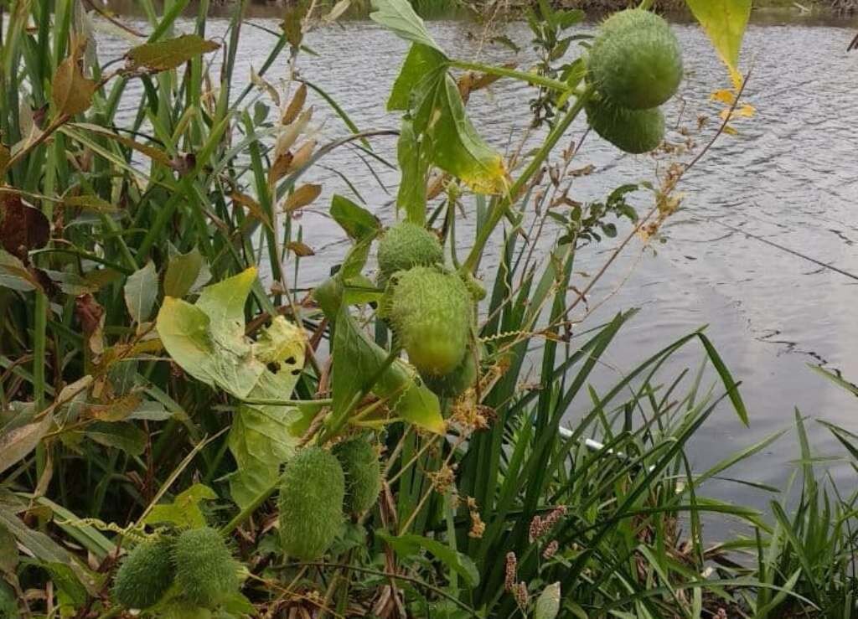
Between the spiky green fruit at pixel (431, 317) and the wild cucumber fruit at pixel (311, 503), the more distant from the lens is the wild cucumber fruit.
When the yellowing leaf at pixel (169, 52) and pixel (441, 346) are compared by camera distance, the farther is the yellowing leaf at pixel (169, 52).
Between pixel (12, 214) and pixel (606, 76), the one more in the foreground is pixel (606, 76).
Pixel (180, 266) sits 81.0 centimeters from the camera.
